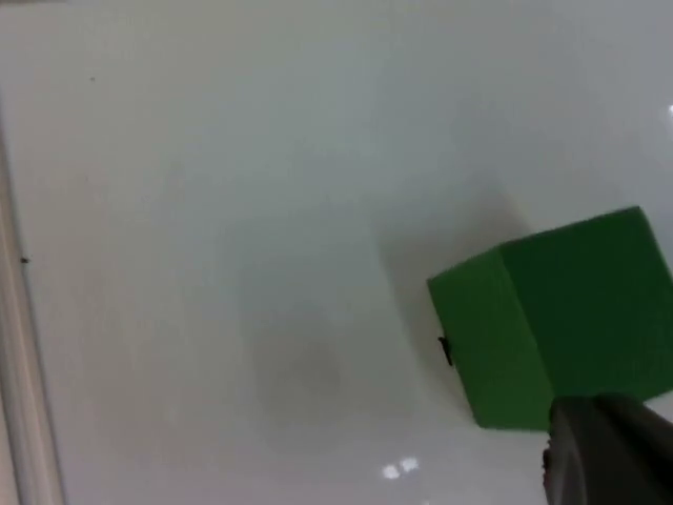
the green cube at x=558, y=317 z-depth	16.4 centimeters
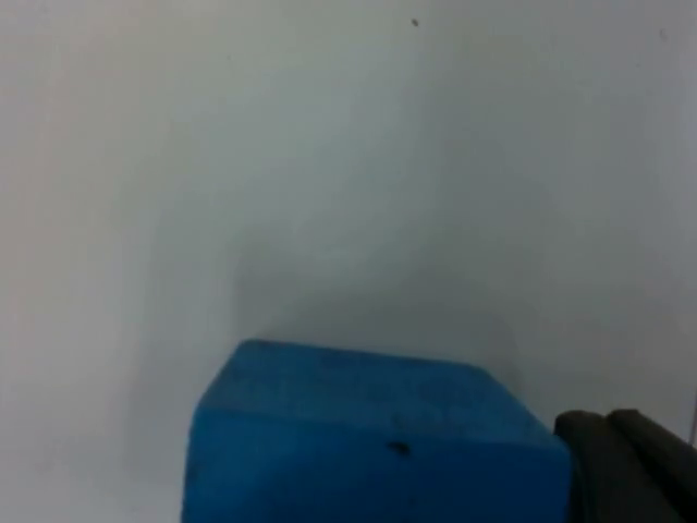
the point at x=625, y=401 z-depth	14.0 centimeters
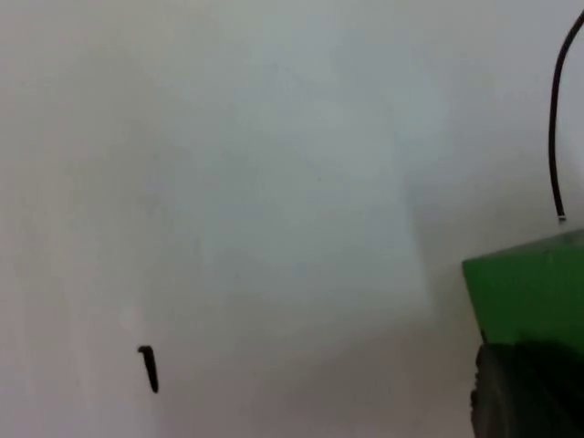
the point at x=322, y=318 z-depth	13.4 centimeters
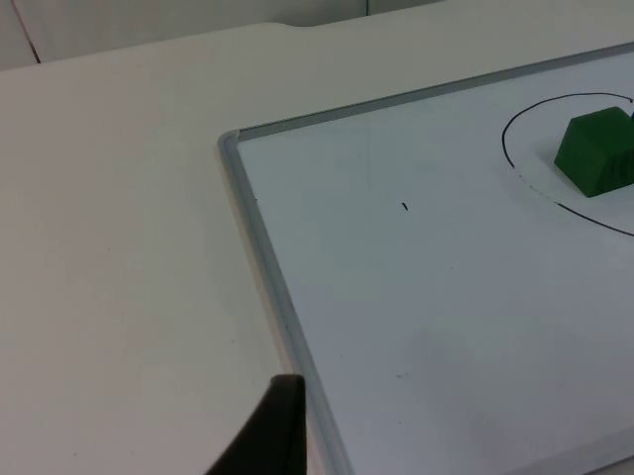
the green cube at x=596, y=150 z-depth	49.1 centimeters
